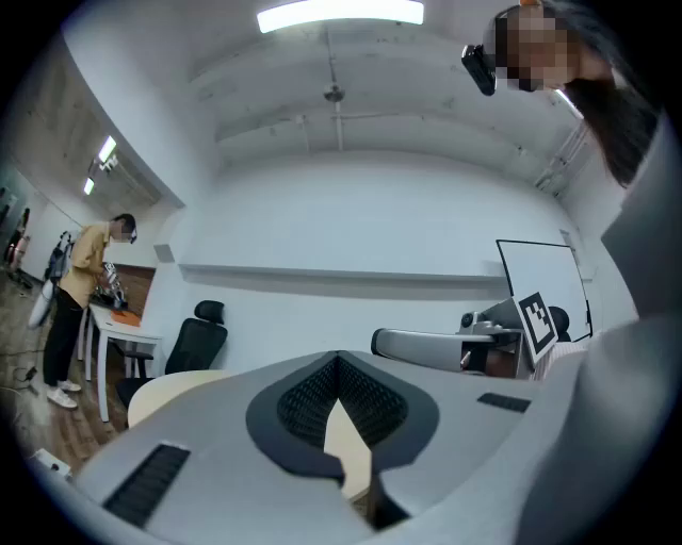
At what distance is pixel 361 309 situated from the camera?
1.180m

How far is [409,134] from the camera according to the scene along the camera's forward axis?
161.5 centimetres

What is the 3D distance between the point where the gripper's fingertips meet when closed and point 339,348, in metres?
1.098

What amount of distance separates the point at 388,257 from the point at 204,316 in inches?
66.41

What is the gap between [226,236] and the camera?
1411 mm

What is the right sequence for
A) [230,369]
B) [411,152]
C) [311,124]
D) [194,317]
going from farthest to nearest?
[411,152]
[311,124]
[194,317]
[230,369]

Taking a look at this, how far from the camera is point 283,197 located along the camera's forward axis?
5.048 feet

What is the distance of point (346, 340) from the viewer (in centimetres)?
110.3

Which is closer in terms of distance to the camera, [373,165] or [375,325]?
[375,325]

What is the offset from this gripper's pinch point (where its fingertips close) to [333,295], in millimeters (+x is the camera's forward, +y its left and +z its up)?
(1132, 61, -145)

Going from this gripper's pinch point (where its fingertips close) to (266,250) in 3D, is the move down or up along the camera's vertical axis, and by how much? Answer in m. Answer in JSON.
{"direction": "up", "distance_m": 0.216}

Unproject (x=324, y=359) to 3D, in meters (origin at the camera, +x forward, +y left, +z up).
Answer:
(0.095, 0.010, -0.058)

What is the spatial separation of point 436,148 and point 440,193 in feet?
3.108

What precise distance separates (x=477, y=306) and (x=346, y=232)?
125.9 centimetres

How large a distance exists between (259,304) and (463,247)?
1.780 m

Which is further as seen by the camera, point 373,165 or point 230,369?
point 373,165

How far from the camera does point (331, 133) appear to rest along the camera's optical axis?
1695mm

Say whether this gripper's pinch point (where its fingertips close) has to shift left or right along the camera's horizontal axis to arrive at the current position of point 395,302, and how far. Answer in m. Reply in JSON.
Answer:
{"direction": "right", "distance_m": 0.418}

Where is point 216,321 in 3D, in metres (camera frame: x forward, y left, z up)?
(1.172, 1.077, -0.457)

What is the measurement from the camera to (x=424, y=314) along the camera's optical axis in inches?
43.80

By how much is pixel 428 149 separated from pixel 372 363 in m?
2.654

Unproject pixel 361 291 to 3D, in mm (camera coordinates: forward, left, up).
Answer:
(1233, -170, -164)

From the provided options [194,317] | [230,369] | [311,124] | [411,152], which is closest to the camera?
[230,369]

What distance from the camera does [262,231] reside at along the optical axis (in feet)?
4.486

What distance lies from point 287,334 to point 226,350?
23.59 inches

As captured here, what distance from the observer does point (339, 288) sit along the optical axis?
1.256m

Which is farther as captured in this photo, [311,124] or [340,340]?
[311,124]
